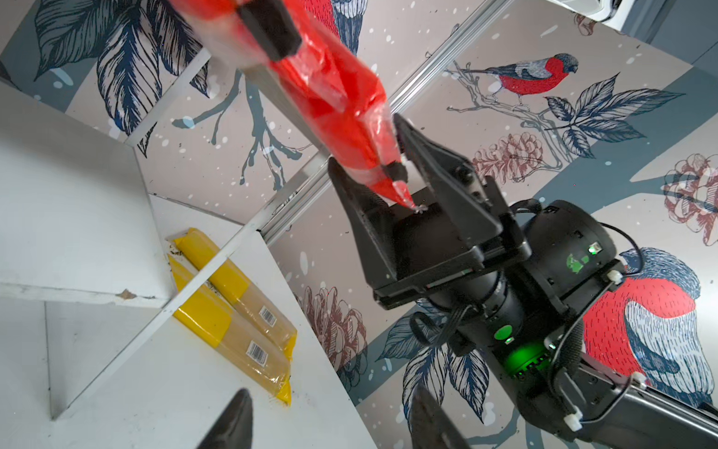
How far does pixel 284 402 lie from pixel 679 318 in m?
0.701

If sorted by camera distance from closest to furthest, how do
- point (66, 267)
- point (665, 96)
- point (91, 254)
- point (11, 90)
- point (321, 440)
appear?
point (66, 267) → point (91, 254) → point (11, 90) → point (321, 440) → point (665, 96)

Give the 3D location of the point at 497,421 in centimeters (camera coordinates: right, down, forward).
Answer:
(27.7, 37.3, 66.6)

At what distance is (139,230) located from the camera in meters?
0.253

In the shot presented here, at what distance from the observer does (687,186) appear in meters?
0.633

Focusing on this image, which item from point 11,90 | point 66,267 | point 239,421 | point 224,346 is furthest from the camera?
point 224,346

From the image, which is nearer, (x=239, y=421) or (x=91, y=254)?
(x=239, y=421)

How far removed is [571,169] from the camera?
705 millimetres

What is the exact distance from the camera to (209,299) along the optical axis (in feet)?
1.585

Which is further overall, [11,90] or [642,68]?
[642,68]

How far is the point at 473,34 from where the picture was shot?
0.859m

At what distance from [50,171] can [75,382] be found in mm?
201

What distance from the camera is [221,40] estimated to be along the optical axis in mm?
80

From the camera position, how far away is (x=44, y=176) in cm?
20.7

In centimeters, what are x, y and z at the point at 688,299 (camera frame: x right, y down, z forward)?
(57.2, 12.3, 60.6)

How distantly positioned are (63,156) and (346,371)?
72.4cm

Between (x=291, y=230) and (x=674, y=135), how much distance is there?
0.880 metres

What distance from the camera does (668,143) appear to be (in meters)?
0.655

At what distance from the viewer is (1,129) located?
0.200 m

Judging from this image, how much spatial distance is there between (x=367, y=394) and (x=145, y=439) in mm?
552

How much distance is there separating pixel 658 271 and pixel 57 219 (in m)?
0.868

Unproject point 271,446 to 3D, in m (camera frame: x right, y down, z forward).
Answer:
(-0.127, 0.295, 0.435)
